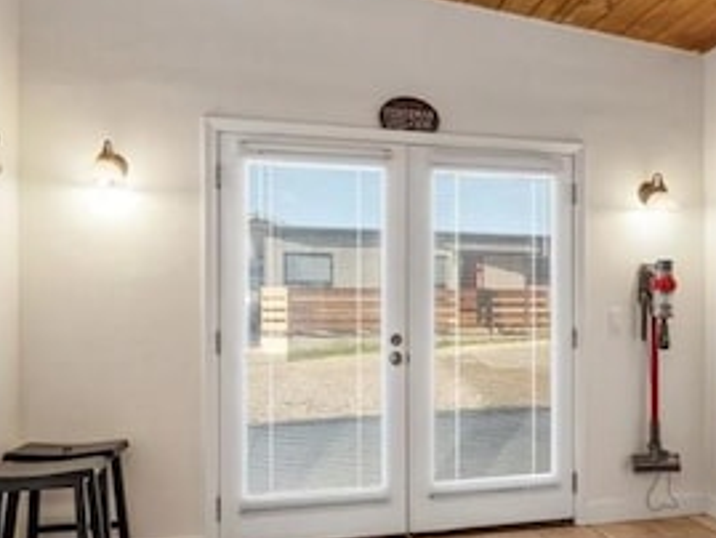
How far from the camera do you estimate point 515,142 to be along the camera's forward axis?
3.53 m

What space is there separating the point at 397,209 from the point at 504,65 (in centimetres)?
97

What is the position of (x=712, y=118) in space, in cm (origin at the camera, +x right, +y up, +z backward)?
(201, 84, -364)

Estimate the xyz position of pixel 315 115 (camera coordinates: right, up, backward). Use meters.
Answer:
(-0.17, 0.73, -3.43)

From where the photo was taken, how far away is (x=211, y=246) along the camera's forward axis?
3.35 m

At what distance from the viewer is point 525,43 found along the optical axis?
361cm

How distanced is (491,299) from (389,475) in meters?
1.04

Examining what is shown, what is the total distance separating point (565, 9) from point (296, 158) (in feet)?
5.17

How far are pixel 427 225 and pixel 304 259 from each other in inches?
25.2

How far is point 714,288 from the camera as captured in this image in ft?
11.7

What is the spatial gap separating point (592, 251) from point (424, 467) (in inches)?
57.3

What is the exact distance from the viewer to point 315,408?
339cm

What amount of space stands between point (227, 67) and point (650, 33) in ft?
7.29

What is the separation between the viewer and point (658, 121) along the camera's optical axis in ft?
12.1

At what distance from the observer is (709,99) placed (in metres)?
3.67

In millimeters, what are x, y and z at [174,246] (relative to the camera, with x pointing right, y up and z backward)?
(-812, 91, -3338)

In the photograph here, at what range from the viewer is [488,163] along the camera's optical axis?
140 inches

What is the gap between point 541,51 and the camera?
3.62m
